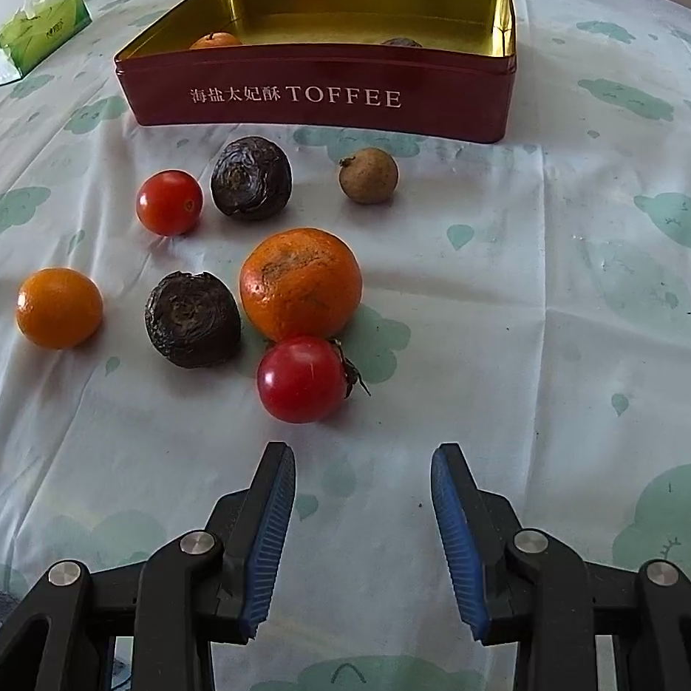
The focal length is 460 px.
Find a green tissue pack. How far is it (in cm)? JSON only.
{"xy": [54, 12], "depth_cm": 35.0}
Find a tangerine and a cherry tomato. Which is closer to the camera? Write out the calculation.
Tangerine: at (300, 283), depth ≈ 14.2 cm
Cherry tomato: at (169, 196), depth ≈ 18.0 cm
Compare the depths: 14.2 < 18.0
Closer to the camera: tangerine
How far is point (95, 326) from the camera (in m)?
0.167
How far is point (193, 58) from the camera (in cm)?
20.2
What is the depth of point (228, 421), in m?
0.153
